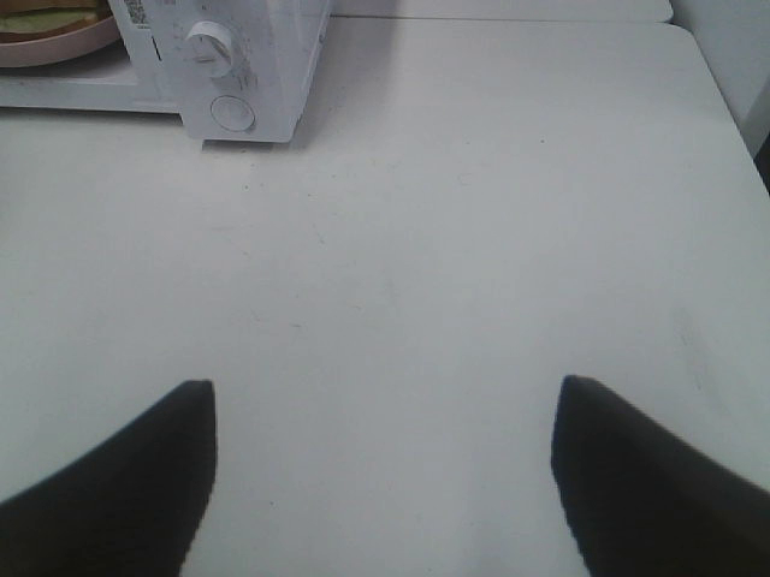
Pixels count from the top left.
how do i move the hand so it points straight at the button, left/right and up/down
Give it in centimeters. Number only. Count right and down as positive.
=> (-12.0, -1.2)
